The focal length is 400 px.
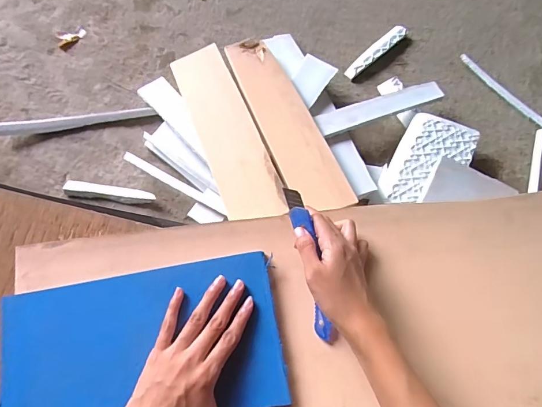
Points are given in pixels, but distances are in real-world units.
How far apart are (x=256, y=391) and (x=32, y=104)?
0.518 meters

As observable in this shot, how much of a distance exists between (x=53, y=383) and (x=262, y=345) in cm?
21.6

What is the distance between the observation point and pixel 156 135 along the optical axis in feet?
1.802

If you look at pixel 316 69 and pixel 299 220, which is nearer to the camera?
pixel 299 220

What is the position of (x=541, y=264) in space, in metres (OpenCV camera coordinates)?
(0.292, 0.066, 0.436)

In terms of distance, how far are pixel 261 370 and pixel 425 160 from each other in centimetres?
32.9

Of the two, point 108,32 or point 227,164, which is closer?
point 227,164

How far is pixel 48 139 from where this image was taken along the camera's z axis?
1.861 feet

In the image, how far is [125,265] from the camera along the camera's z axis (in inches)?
17.49

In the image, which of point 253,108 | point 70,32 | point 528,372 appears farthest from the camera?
point 70,32

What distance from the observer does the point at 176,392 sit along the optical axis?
1.176ft

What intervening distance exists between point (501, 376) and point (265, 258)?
256 mm

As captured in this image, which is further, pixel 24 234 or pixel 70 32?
pixel 70 32

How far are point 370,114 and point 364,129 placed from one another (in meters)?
0.040

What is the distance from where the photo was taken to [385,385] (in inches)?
12.58

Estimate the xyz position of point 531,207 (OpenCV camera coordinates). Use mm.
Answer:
(290, 4, 448)

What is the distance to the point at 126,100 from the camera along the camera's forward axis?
1.926ft

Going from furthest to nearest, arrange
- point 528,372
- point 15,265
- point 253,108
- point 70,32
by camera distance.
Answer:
point 70,32
point 253,108
point 15,265
point 528,372

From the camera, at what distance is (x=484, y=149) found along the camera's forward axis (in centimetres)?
55.8

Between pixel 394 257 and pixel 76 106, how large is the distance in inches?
19.38

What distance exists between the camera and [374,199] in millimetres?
514

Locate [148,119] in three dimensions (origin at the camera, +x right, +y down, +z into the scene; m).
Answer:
(-0.179, -0.122, 0.569)

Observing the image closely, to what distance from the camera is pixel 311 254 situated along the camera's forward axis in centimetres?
37.6
